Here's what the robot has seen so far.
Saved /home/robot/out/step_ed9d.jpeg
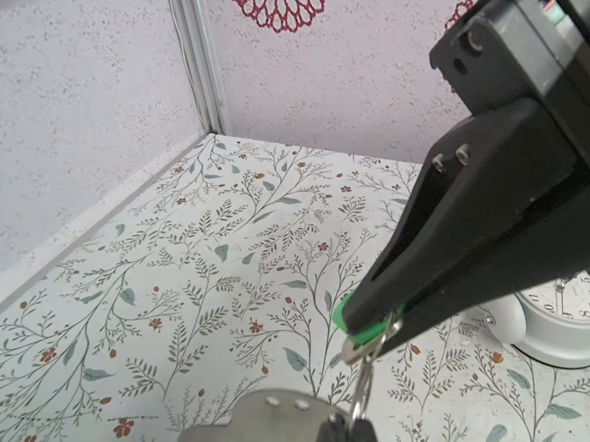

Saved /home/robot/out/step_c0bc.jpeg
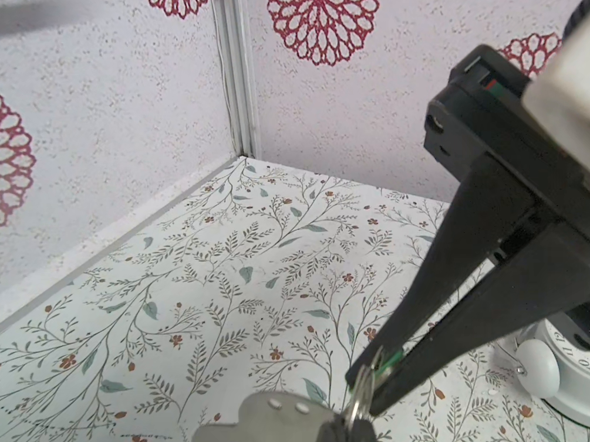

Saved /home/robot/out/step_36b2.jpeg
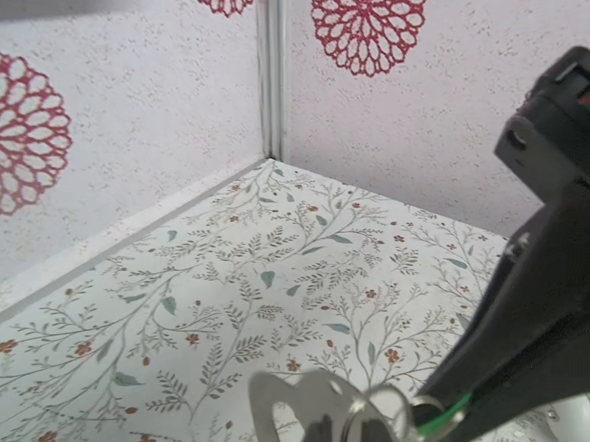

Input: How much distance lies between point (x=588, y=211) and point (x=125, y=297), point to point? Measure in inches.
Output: about 19.5 inches
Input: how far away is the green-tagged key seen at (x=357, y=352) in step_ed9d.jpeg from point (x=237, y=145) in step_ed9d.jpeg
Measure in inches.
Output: about 26.3 inches
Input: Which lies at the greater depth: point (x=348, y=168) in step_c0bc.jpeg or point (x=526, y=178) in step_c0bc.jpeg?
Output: point (x=348, y=168) in step_c0bc.jpeg
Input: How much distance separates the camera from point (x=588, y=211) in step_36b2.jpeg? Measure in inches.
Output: about 3.5 inches
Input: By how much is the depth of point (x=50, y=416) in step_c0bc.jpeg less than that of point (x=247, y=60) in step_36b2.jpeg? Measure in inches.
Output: 13.1 inches
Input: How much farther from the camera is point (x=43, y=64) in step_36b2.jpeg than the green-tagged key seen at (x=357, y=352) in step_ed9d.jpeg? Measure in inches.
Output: 14.1 inches
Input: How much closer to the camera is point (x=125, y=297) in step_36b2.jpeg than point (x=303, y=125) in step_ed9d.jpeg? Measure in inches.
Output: 11.1 inches
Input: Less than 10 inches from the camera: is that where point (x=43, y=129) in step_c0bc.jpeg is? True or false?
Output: false
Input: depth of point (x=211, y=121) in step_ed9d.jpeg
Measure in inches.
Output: about 33.1 inches
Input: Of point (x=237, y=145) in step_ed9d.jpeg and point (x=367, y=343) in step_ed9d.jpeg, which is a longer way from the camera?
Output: point (x=237, y=145) in step_ed9d.jpeg
